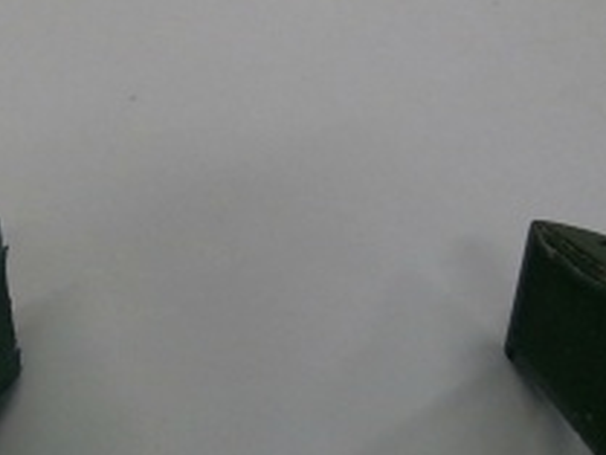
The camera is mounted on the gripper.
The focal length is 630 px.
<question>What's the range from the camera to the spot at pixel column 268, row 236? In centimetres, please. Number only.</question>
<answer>11.5</answer>
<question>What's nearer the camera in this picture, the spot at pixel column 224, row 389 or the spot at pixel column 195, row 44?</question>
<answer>spot at pixel column 224, row 389</answer>
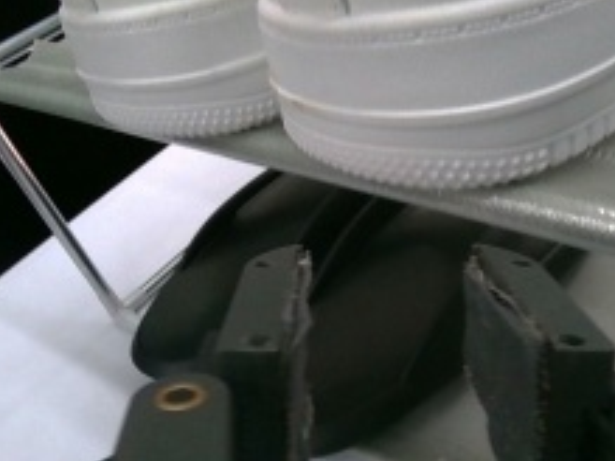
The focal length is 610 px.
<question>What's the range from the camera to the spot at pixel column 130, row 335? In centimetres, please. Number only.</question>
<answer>41.8</answer>
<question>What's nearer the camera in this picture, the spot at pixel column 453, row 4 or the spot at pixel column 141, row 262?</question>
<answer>spot at pixel column 453, row 4</answer>
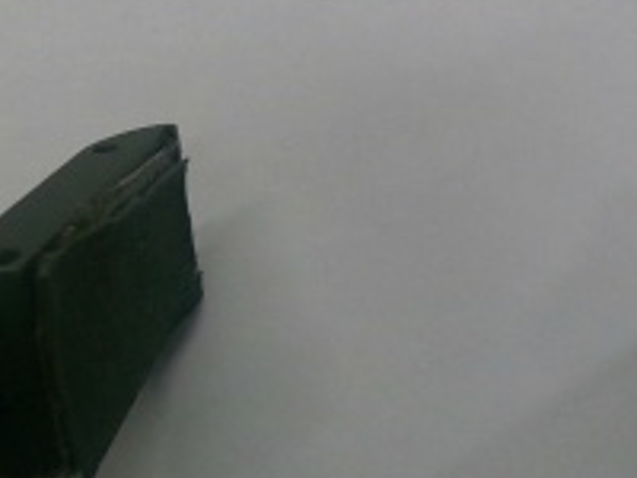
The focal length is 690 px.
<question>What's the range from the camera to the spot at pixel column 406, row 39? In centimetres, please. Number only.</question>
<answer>12.5</answer>
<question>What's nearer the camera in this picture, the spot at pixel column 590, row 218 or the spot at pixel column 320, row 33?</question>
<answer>spot at pixel column 590, row 218</answer>
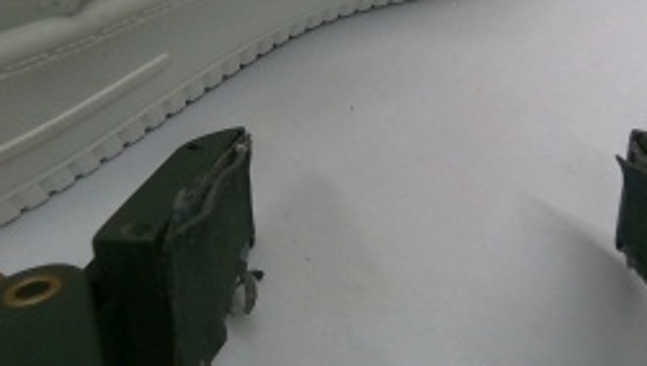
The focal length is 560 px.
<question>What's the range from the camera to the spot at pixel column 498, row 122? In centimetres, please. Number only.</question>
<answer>12.5</answer>
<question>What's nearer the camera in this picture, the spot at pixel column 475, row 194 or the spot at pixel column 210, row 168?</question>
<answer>spot at pixel column 210, row 168</answer>
